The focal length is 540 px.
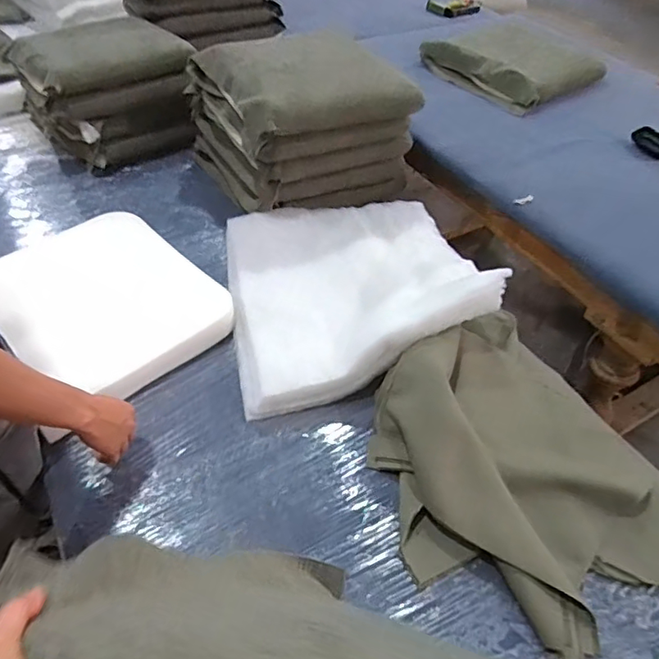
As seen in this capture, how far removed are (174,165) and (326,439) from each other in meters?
0.96

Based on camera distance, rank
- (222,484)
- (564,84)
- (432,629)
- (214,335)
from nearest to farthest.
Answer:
(432,629) → (222,484) → (214,335) → (564,84)

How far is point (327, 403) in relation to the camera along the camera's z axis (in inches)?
38.63

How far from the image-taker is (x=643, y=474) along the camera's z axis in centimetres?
88.0

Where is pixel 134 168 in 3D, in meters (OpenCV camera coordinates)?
(-0.540, -0.447, 1.494)

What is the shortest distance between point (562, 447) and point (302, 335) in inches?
19.52

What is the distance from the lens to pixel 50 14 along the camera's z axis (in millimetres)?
2124

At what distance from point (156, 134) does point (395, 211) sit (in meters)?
0.70

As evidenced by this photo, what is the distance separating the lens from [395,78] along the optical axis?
121.4 centimetres

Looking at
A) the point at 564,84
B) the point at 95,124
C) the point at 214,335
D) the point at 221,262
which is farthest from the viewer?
the point at 564,84

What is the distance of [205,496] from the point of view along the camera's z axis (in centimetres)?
86.6

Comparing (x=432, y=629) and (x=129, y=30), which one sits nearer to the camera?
(x=432, y=629)

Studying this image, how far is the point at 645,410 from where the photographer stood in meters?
1.73

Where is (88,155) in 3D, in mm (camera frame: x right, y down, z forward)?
(-640, -463, 1433)

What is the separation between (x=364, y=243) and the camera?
1.22 m

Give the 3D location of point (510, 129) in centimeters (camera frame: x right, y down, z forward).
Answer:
(50.7, -55.9, 151.0)

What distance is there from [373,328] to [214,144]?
758mm

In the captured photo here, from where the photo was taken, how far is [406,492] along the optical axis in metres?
0.86

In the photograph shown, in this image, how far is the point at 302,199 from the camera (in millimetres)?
1309

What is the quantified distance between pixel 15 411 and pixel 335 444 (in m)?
0.50

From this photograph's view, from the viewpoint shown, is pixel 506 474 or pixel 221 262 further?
pixel 221 262

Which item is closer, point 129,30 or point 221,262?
point 221,262

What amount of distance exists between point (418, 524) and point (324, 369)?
0.30 m
